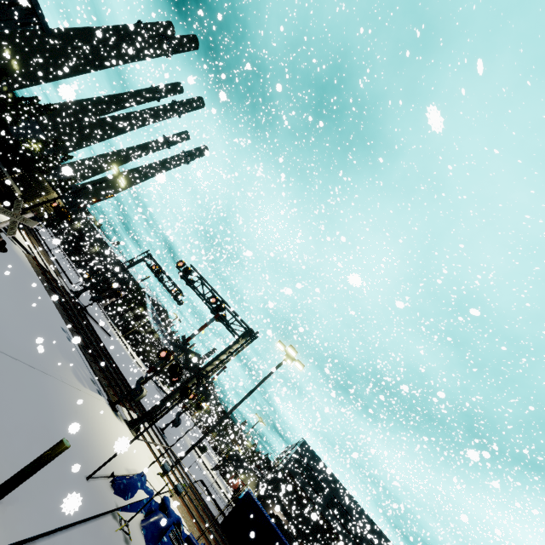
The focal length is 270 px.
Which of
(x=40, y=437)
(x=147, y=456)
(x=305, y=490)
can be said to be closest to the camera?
(x=40, y=437)

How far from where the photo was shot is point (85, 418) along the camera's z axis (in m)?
10.2

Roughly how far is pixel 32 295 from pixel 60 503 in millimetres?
13910

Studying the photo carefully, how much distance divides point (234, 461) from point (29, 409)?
59.5 metres

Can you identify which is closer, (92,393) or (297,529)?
(92,393)

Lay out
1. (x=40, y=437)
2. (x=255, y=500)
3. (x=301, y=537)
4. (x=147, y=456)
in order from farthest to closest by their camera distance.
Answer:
(x=301, y=537) → (x=147, y=456) → (x=255, y=500) → (x=40, y=437)

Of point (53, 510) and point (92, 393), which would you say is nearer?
point (53, 510)

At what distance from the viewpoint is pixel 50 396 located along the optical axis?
8.80 m

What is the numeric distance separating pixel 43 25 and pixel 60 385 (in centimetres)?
5194

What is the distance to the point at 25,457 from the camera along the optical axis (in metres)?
5.86

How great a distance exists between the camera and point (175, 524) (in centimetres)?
1183

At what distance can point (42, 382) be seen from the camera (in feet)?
29.1

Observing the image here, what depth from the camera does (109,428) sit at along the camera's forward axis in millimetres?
11883

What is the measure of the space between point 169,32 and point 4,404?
16.5 m

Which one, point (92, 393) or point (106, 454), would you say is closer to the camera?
point (106, 454)

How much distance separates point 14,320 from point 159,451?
12.0m

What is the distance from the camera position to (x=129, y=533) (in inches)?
311

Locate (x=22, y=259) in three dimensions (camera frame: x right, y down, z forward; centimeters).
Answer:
(-1780, -94, 1941)

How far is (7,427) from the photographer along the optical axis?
595 cm

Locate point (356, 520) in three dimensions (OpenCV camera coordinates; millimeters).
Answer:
(14121, 41789, 45875)

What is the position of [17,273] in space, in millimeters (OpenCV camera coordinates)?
(-14785, 74, 15797)

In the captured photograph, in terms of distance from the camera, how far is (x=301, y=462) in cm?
4984

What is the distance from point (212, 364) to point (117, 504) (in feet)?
30.7
